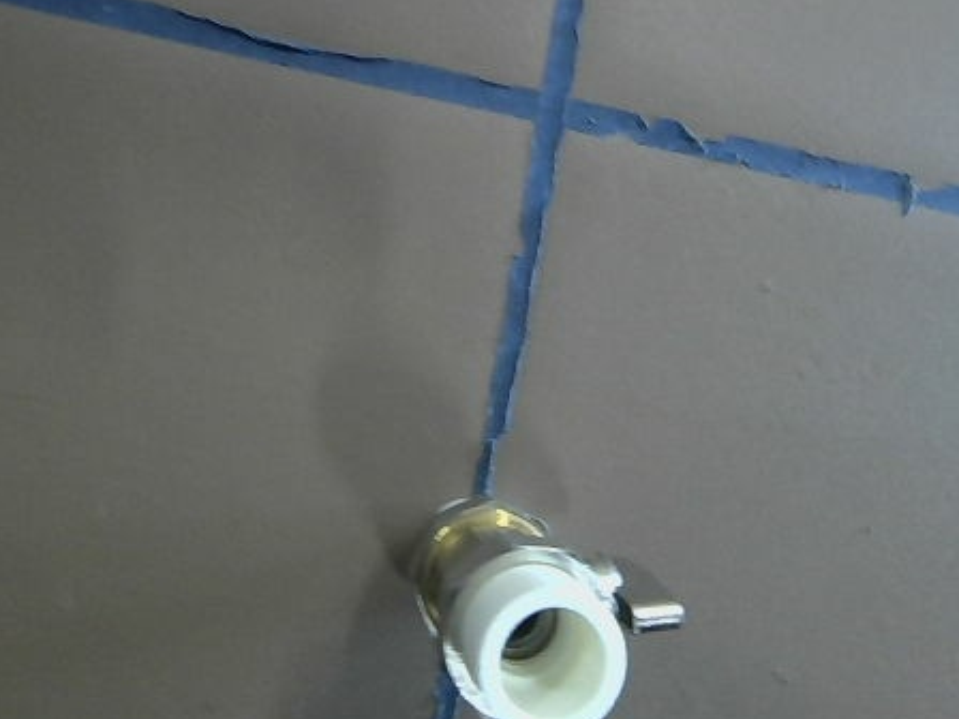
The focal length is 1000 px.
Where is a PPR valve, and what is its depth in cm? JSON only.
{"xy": [493, 613], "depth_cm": 21.1}
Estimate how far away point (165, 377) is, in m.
0.292
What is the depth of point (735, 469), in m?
0.323
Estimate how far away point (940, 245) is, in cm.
33.9
